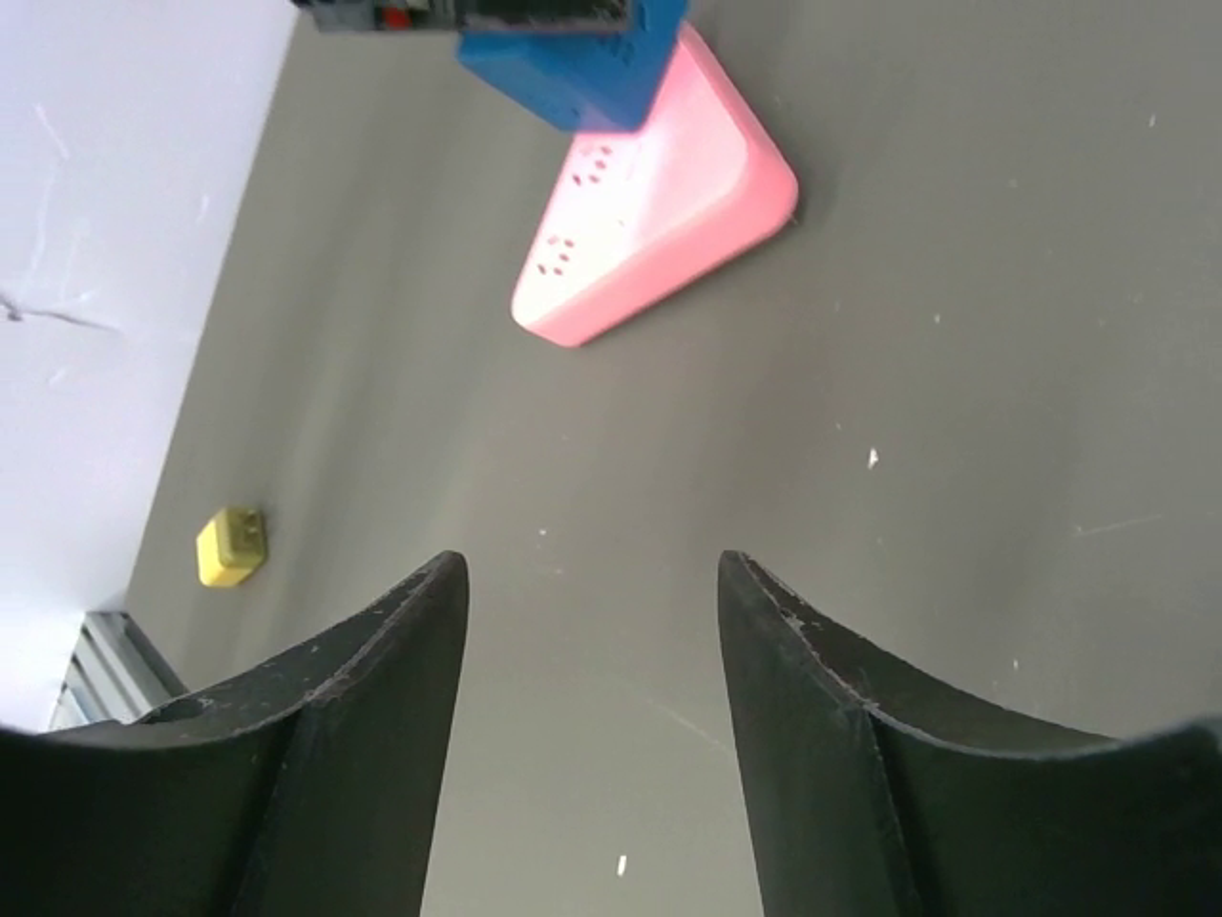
(1) Would the yellow charger block at (231, 545) have to move leftward in the picture to reach its centre? Answer in JSON.
Solution: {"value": "no"}
(2) If this photo were placed immediately to the left of another photo, would the yellow charger block at (231, 545) be closer to the join than to this photo's outer edge? Answer in JSON.
Solution: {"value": "no"}
(3) Would a stick that only spans the distance from the camera to the blue cube at (579, 81) be long enough to touch the yellow charger block at (231, 545) from the camera? Answer in JSON.
Solution: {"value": "no"}
(4) Which is nearer to bumping into the top border of the picture: the yellow charger block at (231, 545) or the blue cube at (579, 81)? Answer in JSON.
Solution: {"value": "the blue cube"}
